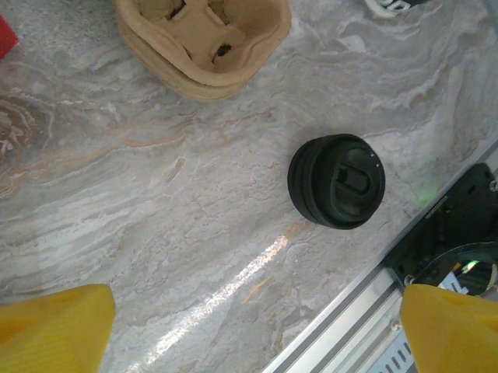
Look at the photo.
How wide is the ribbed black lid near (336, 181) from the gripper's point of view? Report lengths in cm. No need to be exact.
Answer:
Probably around 9cm.
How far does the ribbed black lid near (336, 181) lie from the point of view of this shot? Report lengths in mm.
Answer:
263mm from the camera.
